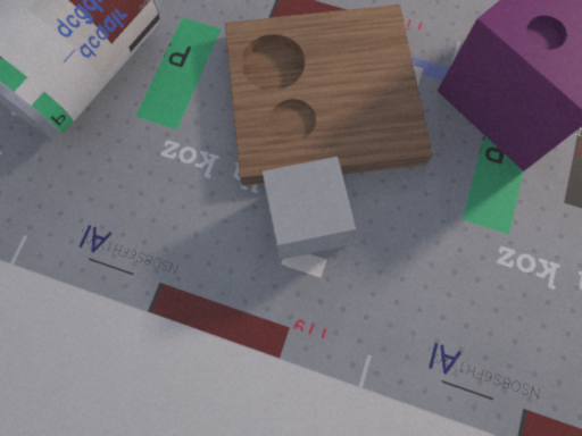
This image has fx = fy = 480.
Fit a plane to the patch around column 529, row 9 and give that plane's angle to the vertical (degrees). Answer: Approx. 90°.
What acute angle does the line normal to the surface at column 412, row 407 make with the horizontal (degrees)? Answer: Approx. 87°.
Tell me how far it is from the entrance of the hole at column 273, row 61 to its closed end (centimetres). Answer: Approx. 1.1 centimeters.
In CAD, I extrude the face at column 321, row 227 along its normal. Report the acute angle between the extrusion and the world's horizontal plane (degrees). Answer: Approx. 90°.
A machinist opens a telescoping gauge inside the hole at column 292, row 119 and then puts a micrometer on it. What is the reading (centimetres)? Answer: Approx. 3.0 centimeters.
